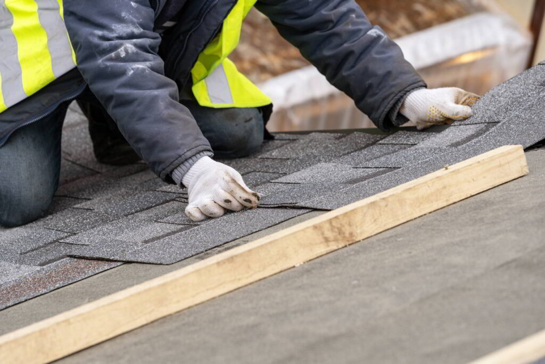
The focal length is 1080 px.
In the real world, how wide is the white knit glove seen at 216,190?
roughly 0.3 ft
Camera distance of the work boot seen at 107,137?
roughly 8.0 ft
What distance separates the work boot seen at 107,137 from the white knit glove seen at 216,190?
roughly 2.5 ft
